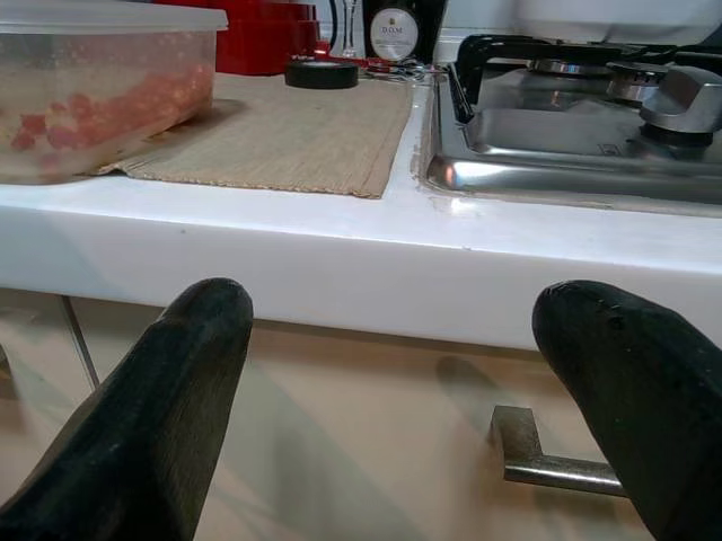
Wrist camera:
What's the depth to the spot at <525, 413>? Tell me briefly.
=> Roughly 18.5 centimeters.
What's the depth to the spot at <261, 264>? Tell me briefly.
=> Roughly 15.8 centimeters.
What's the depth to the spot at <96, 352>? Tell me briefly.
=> Roughly 21.3 centimeters.
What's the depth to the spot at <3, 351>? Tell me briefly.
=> Roughly 22.2 centimeters.
